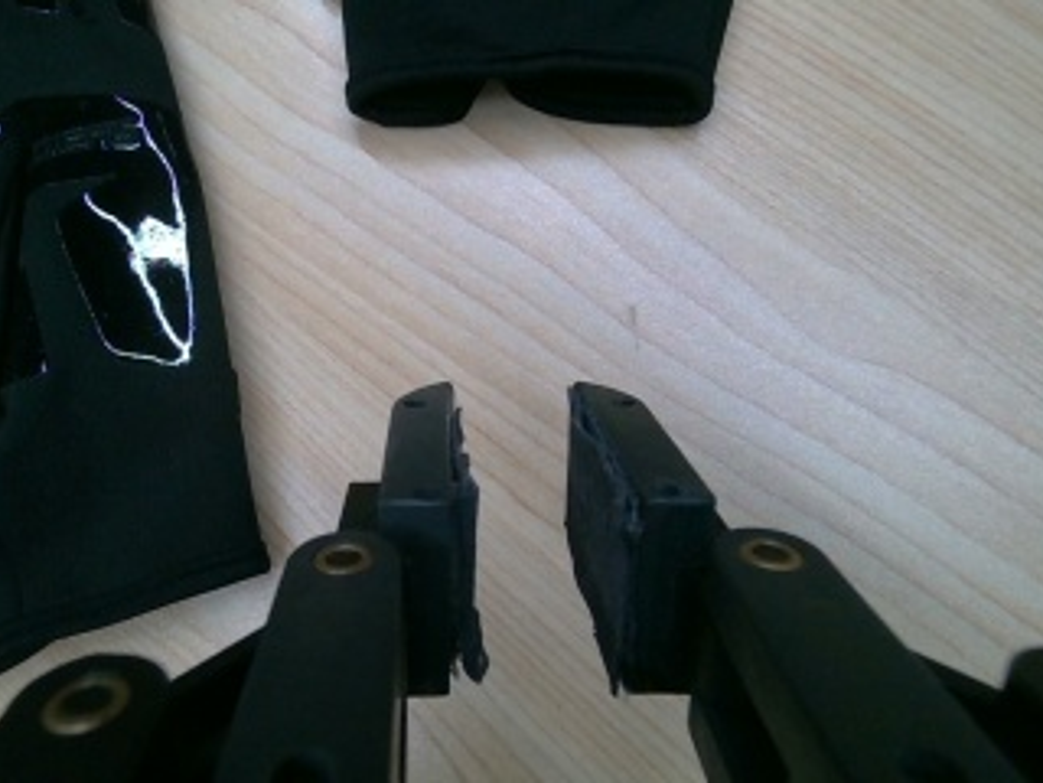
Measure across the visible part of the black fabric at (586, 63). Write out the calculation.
True size ≈ 8.2 cm
Opposite edges: (350, 63), (715, 63)
Apparent size = 715 - 350 = 365 px
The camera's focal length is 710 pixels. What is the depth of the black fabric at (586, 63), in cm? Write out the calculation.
Distance from the camera = focal length × true size / apparent size = 710 × 8.2 / 365 = 16.0 cm
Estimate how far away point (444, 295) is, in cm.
16.0
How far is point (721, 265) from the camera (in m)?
0.157
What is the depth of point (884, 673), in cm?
5.4
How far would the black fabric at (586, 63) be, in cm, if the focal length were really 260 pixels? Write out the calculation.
Distance from the camera = focal length × true size / apparent size = 260 × 8.2 / 365 = 5.8 cm
